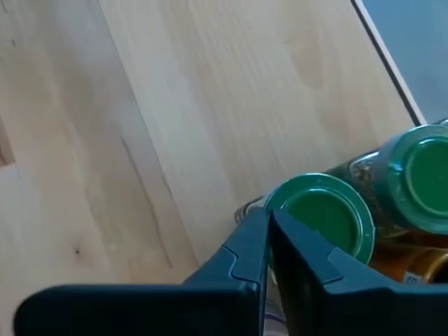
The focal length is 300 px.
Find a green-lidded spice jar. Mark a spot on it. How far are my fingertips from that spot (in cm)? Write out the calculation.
Where the fingertips would meet: at (270, 220), depth: about 10.9 cm
Green-lidded spice jar: at (421, 180), depth: about 11.8 cm
Ahead = object depth - fingertip depth = 11.8 - 10.9 = 0.9 cm
Right of the fingertips: about 6.0 cm
Down from the fingertips: about -1.4 cm
Straight-line distance = sqrt(ahead^2 + right^2 + down^2) = sqrt(0.9^2 + 6.0^2 + (-1.4)^2) = 6.2 cm
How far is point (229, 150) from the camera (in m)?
0.22
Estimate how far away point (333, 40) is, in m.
0.24
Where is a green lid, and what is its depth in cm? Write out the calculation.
Pixel: (315, 196)
Opposite edges: (284, 183), (373, 233)
Apparent size = sqrt((373 - 284)^2 + (233 - 183)^2) = 102 px
Actual size: about 4.0 cm
Distance from the camera = focal length * actual size / apparent size = 300 * 4.0 / 102 = 11.8 cm
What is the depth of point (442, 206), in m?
0.12
